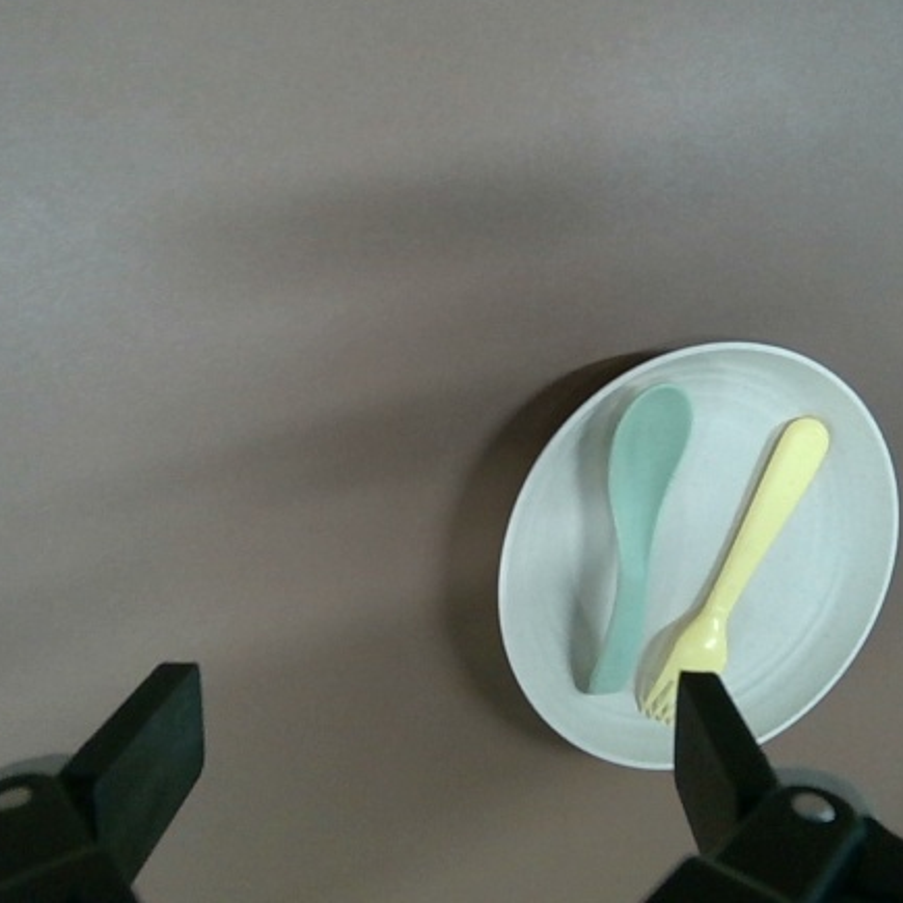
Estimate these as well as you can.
To reach the yellow fork located at [804, 441], does the gripper need to move down or up in the image?
Answer: up
Considering only the image's vertical axis, to reach the small off-white plate located at [804, 617], which way does the teal spoon located at [652, 434] need to move?
Answer: down
Look at the teal spoon located at [652, 434]: is the small off-white plate located at [804, 617] to its left or its right in the photo?
Answer: right
To reach the teal spoon located at [652, 434], which way would the yellow fork located at [804, 441] need to slide across the image, right or left?
Answer: left
